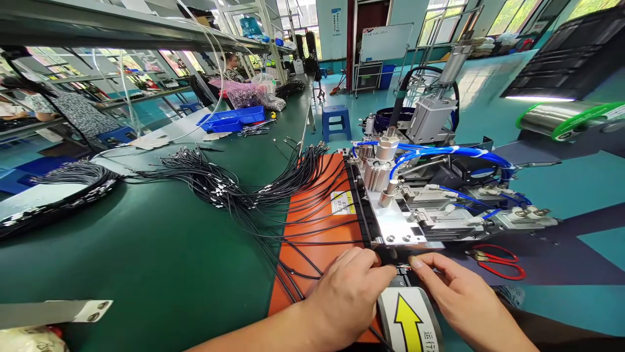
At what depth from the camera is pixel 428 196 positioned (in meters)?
0.31

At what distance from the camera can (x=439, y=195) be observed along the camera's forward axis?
30.4 cm

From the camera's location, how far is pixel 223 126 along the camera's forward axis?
0.81 meters

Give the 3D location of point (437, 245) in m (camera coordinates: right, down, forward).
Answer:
(0.184, 0.141, 0.239)

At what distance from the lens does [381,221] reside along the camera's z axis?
9.09 inches

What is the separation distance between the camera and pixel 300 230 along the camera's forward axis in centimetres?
30.9

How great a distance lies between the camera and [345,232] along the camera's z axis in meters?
0.30

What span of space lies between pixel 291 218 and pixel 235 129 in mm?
781

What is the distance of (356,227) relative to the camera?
0.30 m

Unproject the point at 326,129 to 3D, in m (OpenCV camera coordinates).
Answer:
(0.085, -0.806, 1.996)

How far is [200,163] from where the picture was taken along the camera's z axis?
1.876ft

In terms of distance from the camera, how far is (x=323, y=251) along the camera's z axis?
0.27 m

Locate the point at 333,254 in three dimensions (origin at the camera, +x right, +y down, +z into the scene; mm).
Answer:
(24, 175, 261)

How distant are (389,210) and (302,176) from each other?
26.1cm

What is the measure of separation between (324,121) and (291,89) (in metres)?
0.62
